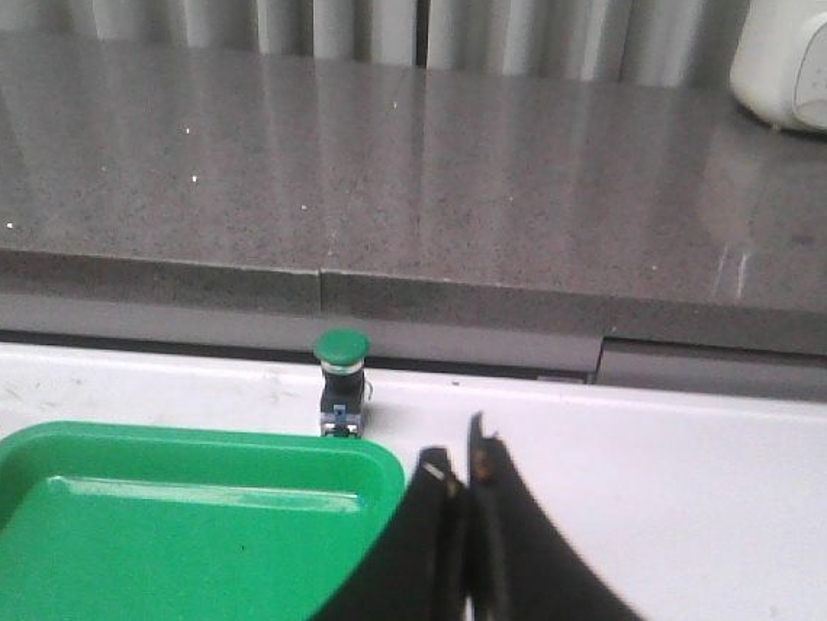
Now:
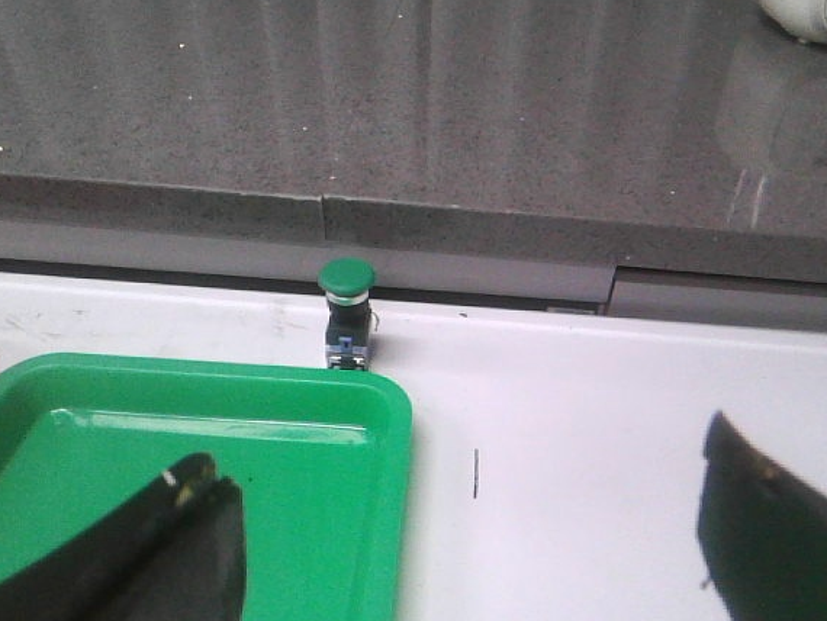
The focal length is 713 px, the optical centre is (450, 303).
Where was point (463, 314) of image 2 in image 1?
[455, 382]
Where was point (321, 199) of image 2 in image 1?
[318, 273]
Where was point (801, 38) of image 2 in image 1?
[774, 125]
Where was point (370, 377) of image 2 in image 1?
[364, 445]
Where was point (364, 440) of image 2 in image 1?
[357, 507]
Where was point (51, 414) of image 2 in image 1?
[47, 481]
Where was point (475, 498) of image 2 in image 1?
hidden
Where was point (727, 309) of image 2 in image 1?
[713, 380]
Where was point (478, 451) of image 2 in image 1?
hidden
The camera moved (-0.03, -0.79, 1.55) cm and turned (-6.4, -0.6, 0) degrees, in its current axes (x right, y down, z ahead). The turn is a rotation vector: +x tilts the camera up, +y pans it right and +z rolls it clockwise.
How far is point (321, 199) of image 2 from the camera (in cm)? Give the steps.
Same point in image 1: (318, 273)
Lens distortion: small
With the camera's turn undone = (318, 273) rotated by (6.4, 0.6, 0) degrees = (324, 193)
Disparity in y = 193 - 199 = -6 px, too small to triangulate
Depth by eye: about 52.1 cm
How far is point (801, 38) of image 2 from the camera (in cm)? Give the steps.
Same point in image 1: (774, 125)
Lens distortion: small
With the camera's turn undone = (774, 125) rotated by (6.4, 0.6, 0) degrees = (795, 36)
Disparity in x = 795 - 801 = -6 px, too small to triangulate
Depth by eye: about 85.8 cm
